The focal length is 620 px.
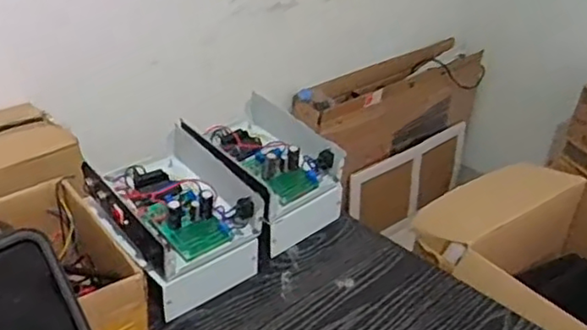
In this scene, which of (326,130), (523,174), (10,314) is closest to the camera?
(10,314)

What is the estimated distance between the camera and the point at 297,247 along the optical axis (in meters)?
0.883

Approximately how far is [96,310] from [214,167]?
271 millimetres

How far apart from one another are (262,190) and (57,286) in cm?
35.4

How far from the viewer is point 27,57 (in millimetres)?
1287

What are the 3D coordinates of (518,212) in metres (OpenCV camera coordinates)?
(0.472, 0.100, 1.303)

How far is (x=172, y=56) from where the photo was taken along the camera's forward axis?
1345 mm

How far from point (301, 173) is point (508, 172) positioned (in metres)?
0.602

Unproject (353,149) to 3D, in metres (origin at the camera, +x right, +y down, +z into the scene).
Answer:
(0.185, -0.048, 1.929)

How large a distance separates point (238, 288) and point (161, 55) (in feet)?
2.308

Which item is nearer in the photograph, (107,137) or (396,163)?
(107,137)

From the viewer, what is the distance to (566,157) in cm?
193.3

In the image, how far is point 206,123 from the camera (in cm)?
138.5

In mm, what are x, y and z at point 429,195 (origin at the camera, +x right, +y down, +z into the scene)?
(467, 106, 2141)

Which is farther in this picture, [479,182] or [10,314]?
[479,182]

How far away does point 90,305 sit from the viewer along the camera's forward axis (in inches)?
25.04

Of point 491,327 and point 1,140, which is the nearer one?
point 491,327

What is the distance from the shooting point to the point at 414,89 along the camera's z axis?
6.315ft

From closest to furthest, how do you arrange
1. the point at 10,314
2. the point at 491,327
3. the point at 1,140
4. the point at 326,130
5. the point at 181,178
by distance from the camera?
the point at 10,314 < the point at 491,327 < the point at 181,178 < the point at 1,140 < the point at 326,130

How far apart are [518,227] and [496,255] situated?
0.122 metres

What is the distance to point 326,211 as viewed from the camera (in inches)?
35.82

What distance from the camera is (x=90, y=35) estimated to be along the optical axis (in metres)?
1.303

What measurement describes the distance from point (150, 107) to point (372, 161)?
83.3 cm
